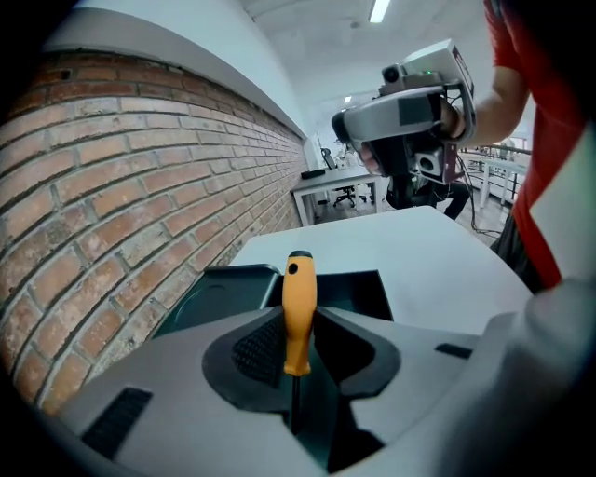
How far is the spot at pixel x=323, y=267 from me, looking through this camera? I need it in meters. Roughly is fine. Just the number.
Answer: 0.29
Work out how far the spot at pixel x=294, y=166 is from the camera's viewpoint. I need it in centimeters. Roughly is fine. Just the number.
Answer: 158
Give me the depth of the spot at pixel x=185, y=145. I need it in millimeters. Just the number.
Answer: 313
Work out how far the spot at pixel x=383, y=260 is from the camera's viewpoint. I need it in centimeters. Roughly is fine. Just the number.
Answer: 25
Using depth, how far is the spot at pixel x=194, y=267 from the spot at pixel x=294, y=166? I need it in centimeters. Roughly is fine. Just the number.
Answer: 159
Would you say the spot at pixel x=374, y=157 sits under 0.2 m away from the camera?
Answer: Yep.
